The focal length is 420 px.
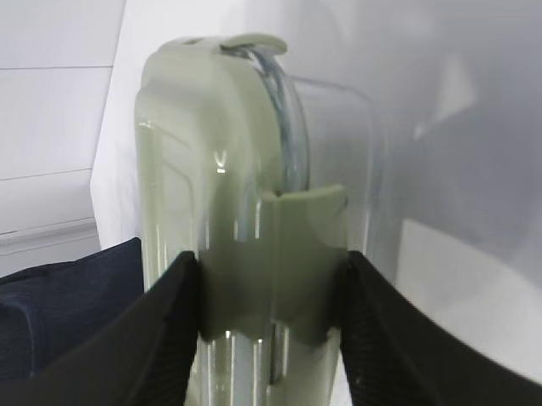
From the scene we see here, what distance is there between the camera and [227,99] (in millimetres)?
98

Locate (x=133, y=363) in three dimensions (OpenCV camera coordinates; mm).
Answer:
(-22, 26, 68)

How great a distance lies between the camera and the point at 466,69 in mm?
111

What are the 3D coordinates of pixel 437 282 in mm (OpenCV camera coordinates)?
(53, 25, 135)

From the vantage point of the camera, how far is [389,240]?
0.150 meters

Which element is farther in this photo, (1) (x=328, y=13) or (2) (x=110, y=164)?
(2) (x=110, y=164)

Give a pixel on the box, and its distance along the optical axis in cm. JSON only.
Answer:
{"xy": [253, 238], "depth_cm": 9.4}

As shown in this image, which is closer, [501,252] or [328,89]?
[501,252]

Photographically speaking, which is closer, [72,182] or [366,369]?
[366,369]

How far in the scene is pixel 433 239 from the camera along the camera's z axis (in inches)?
5.23

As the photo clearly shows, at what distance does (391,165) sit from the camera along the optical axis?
0.466 feet

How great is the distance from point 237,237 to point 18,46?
1.517ft

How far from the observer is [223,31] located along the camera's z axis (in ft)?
0.762

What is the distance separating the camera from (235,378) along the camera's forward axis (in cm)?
10.7

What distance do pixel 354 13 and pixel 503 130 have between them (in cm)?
6.7

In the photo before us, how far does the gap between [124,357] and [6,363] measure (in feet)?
1.276

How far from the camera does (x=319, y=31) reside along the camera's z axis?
161mm

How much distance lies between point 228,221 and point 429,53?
7.7 centimetres
